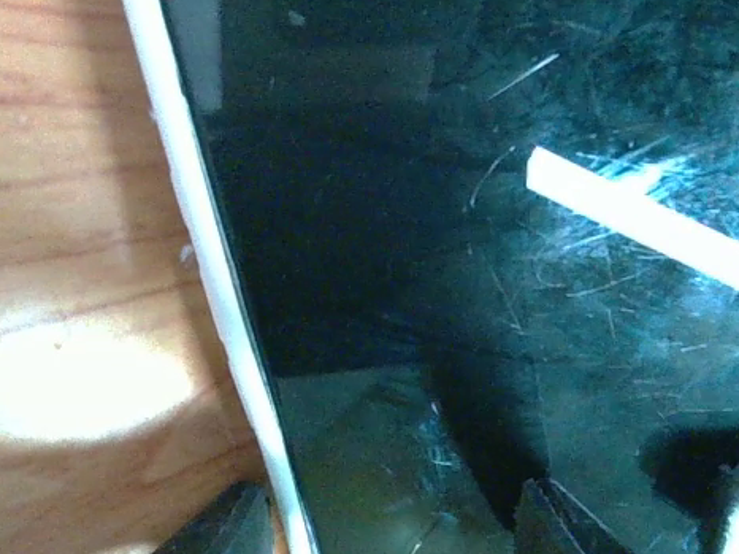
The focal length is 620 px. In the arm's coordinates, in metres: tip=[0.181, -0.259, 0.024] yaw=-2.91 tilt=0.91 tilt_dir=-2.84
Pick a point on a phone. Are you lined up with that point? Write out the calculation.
Phone: pixel (501, 156)
Going straight down, the gripper lands at: (393, 519)
Gap right in the picture ≈ 0.006 m
Gap up in the picture ≈ 0.055 m
Picture right, in the arm's axes = (cos(yaw), sin(yaw)) = (cos(-2.91), sin(-2.91)) = (-0.973, -0.230)
Picture up, in the arm's axes = (-sin(yaw), cos(yaw)) = (0.230, -0.973)
Move = gap right × picture right + gap up × picture up = 0.006 × (-0.973, -0.230) + 0.055 × (0.230, -0.973) = (0.007, -0.055) m
Goal = tip + move = (0.181, -0.259) + (0.007, -0.055) = (0.188, -0.314) m
Distance to move = √(0.007² + (-0.055)²) = 0.055 m
Lined up (within 0.02 m)? 0.055 ≥ 0.02, so no
